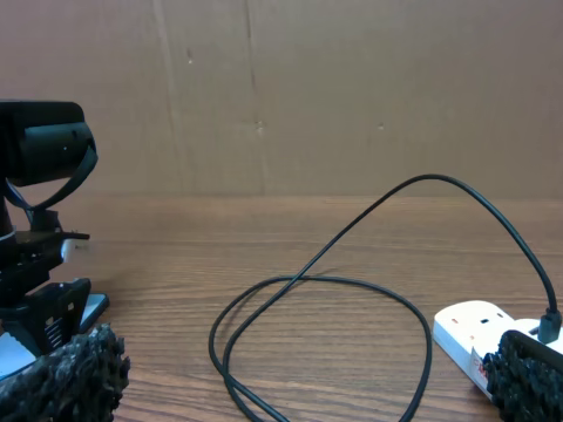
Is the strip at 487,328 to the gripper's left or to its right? From what I can see, right.
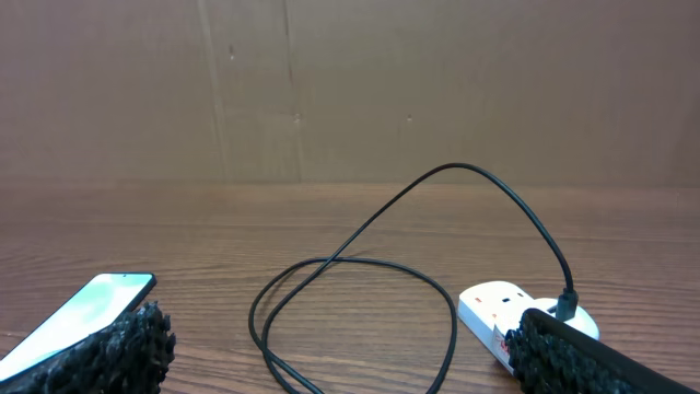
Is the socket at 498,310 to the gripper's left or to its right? From what I can see, right.
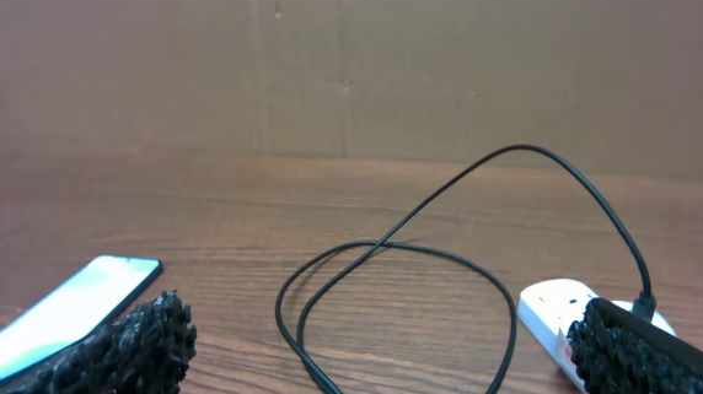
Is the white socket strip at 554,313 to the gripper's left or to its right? From what I can see, right.
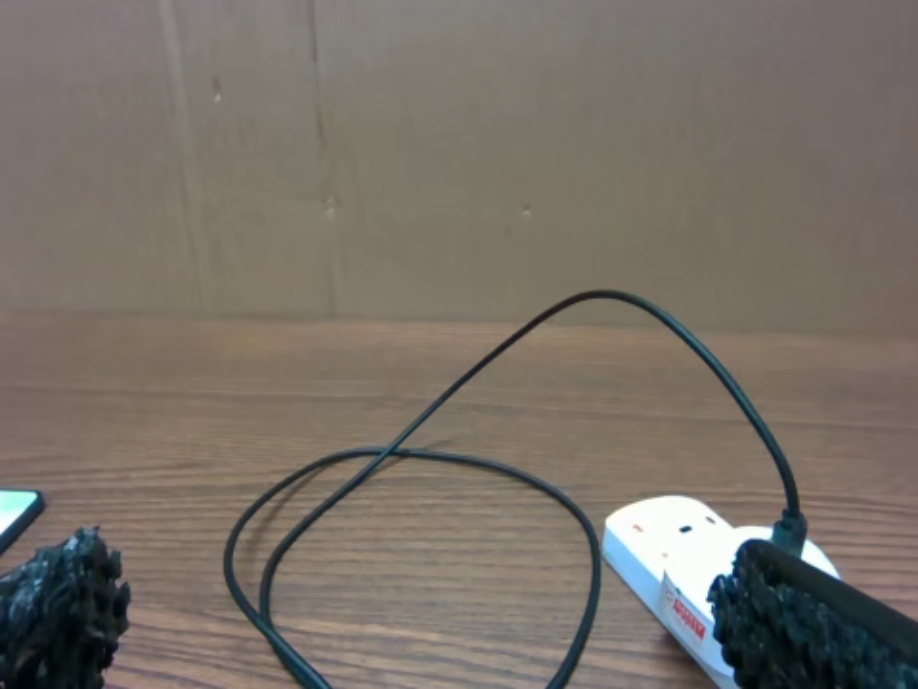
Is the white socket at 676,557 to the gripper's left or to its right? From what I can see, right.
